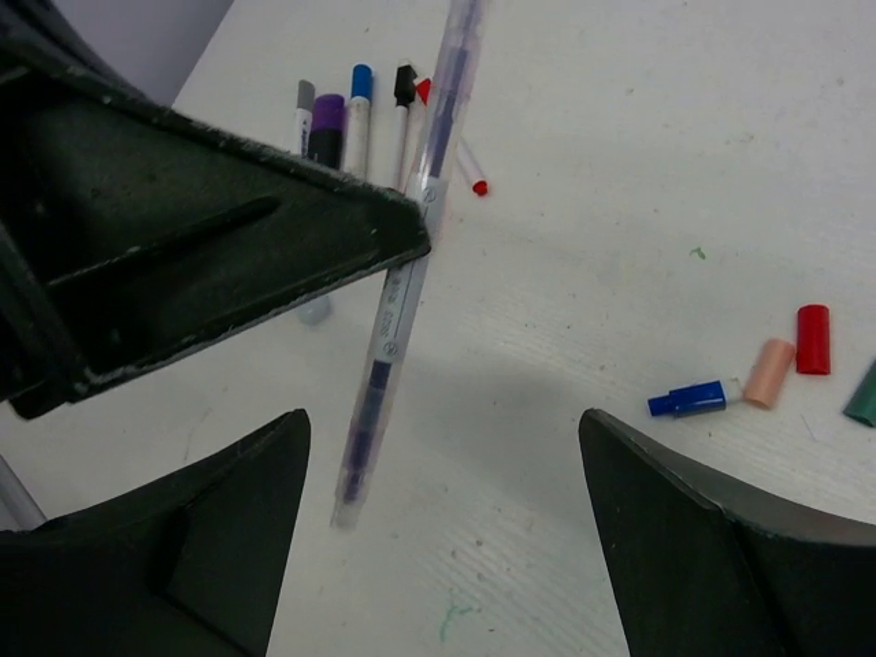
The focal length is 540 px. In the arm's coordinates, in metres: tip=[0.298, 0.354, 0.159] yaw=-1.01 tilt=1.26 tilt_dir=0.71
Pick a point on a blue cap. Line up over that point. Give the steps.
Blue cap: at (704, 397)
Spot straight below the gripper: (569, 460)
Gap right in the image ≈ 0.066 m
Gap up in the image ≈ 0.022 m
Image right, in the arm's axes = (cos(yaw), sin(yaw)) = (cos(-1.01), sin(-1.01)) = (0.532, -0.847)
Image up, in the arm's axes = (-sin(yaw), cos(yaw)) = (0.847, 0.532)
Move = gap right × image right + gap up × image up = 0.066 × (0.532, -0.847) + 0.022 × (0.847, 0.532) = (0.054, -0.044) m
Goal = tip + move = (0.298, 0.354) + (0.054, -0.044) = (0.352, 0.310) m
Length of the move = √(0.054² + (-0.044)²) = 0.070 m
Lined up before moving (within 0.02 m)? 0.070 ≥ 0.02, so no
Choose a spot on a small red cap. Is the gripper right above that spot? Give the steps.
Small red cap: at (813, 318)
Spot straight below the gripper: (569, 460)
Gap right in the image ≈ 0.116 m
Gap up in the image ≈ 0.055 m
Image right, in the arm's axes = (cos(yaw), sin(yaw)) = (cos(-1.01), sin(-1.01)) = (0.532, -0.847)
Image up, in the arm's axes = (-sin(yaw), cos(yaw)) = (0.847, 0.532)
Move = gap right × image right + gap up × image up = 0.116 × (0.532, -0.847) + 0.055 × (0.847, 0.532) = (0.108, -0.069) m
Goal = tip + move = (0.298, 0.354) + (0.108, -0.069) = (0.406, 0.285) m
Length of the move = √(0.108² + (-0.069)²) = 0.128 m
Lined up (within 0.02 m)? 0.128 ≥ 0.02, so no
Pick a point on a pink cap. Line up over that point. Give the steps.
Pink cap: at (776, 355)
Spot straight below the gripper: (569, 460)
Gap right in the image ≈ 0.099 m
Gap up in the image ≈ 0.039 m
Image right, in the arm's axes = (cos(yaw), sin(yaw)) = (cos(-1.01), sin(-1.01)) = (0.532, -0.847)
Image up, in the arm's axes = (-sin(yaw), cos(yaw)) = (0.847, 0.532)
Move = gap right × image right + gap up × image up = 0.099 × (0.532, -0.847) + 0.039 × (0.847, 0.532) = (0.086, -0.063) m
Goal = tip + move = (0.298, 0.354) + (0.086, -0.063) = (0.384, 0.291) m
Length of the move = √(0.086² + (-0.063)²) = 0.107 m
Lined up before moving (within 0.02 m)? 0.107 ≥ 0.02, so no
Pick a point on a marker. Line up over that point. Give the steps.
Marker: at (357, 133)
Spot straight below the gripper: (569, 460)
Gap right in the image ≈ -0.131 m
Gap up in the image ≈ 0.236 m
Image right, in the arm's axes = (cos(yaw), sin(yaw)) = (cos(-1.01), sin(-1.01)) = (0.532, -0.847)
Image up, in the arm's axes = (-sin(yaw), cos(yaw)) = (0.847, 0.532)
Move = gap right × image right + gap up × image up = -0.131 × (0.532, -0.847) + 0.236 × (0.847, 0.532) = (0.130, 0.237) m
Goal = tip + move = (0.298, 0.354) + (0.130, 0.237) = (0.428, 0.591) m
Length of the move = √(0.130² + 0.237²) = 0.270 m
Lined up before moving (within 0.02 m)? 0.270 ≥ 0.02, so no
